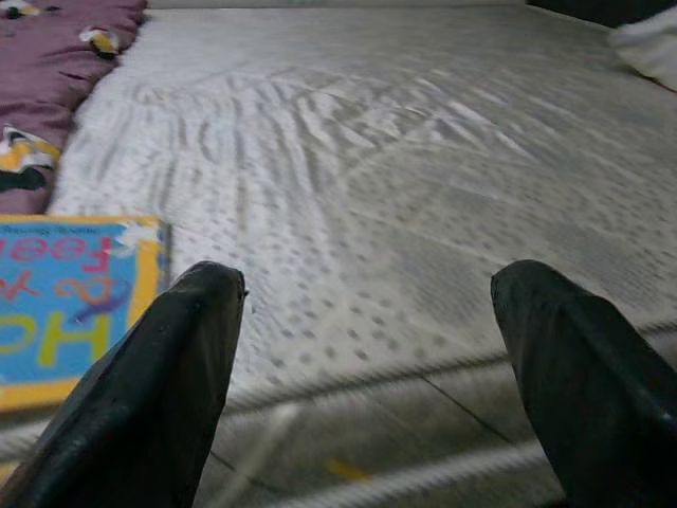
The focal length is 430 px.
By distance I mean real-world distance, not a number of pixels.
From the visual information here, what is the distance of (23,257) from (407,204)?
0.317 meters

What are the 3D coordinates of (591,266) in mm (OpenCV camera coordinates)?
(207, 13, 353)

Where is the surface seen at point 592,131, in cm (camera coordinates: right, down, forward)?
(34.2, -15.9, 58.1)

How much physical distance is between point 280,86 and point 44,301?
51.9 centimetres

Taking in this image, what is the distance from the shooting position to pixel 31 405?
0.752 ft

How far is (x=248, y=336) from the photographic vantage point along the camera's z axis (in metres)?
0.286

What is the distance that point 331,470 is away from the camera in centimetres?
25.8

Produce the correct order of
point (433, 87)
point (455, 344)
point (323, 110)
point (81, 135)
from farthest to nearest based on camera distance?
point (433, 87), point (323, 110), point (81, 135), point (455, 344)

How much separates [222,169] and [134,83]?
0.357 m

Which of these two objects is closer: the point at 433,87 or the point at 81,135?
the point at 81,135

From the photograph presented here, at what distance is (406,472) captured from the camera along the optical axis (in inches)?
10.65

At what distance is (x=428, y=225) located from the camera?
1.282ft

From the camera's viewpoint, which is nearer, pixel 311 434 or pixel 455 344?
pixel 311 434

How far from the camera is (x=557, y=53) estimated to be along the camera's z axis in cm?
94.5

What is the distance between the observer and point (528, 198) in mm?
435

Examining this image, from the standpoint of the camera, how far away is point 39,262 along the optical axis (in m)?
0.313

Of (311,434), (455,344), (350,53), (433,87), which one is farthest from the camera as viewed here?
(350,53)

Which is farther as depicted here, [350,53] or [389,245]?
[350,53]

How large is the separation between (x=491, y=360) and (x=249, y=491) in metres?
0.166

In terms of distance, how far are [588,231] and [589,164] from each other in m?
0.151

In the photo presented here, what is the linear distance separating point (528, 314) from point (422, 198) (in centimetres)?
35.2

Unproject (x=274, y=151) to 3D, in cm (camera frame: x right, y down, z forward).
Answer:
(-7.5, -11.5, 50.7)

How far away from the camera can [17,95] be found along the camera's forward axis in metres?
0.520
